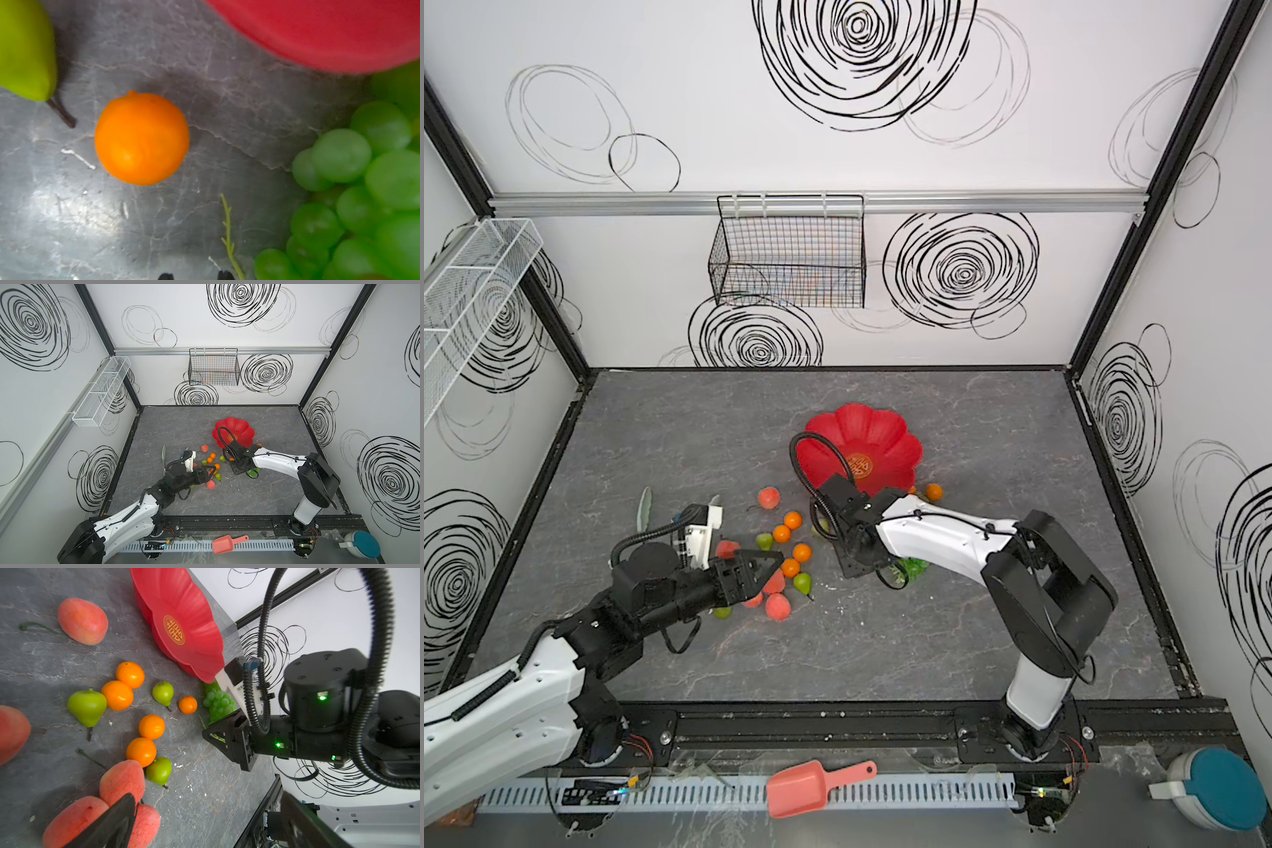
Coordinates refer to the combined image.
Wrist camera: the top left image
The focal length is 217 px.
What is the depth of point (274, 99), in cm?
10.0
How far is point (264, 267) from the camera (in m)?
0.099
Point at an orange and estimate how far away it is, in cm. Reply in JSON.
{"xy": [142, 139], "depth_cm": 6.8}
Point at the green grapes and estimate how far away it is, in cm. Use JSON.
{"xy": [394, 202], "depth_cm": 7.3}
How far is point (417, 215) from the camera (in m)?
0.071
